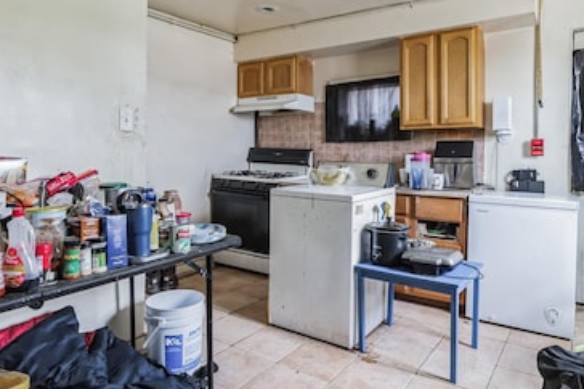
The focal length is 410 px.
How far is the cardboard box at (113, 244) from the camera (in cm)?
160.8
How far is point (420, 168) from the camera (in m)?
3.576
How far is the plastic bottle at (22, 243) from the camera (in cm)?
138.0
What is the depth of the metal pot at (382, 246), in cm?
242.8
